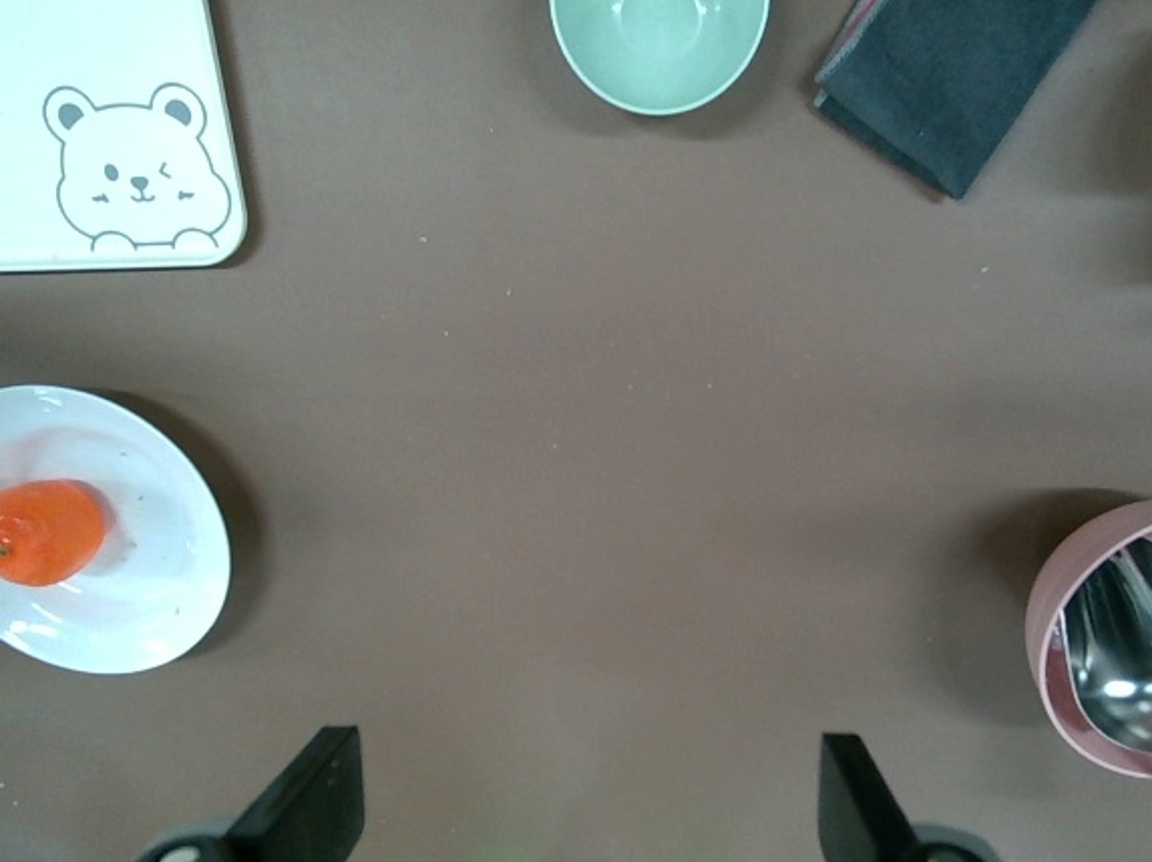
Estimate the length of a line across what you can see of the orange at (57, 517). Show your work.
Real size ≈ 7.3 cm
Endpoints: (57, 481), (57, 583)
Size in pixels = 583 - 481 = 102 px
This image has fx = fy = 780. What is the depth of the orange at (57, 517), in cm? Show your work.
Distance from the camera = focal length * real size / size in pixels = 780 * 7.3 / 102 = 55.8 cm
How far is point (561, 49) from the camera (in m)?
0.48
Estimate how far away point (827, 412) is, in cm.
54.5
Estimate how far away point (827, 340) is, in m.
0.53
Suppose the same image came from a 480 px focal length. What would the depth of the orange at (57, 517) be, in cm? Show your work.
Distance from the camera = focal length * real size / size in pixels = 480 * 7.3 / 102 = 34.4 cm
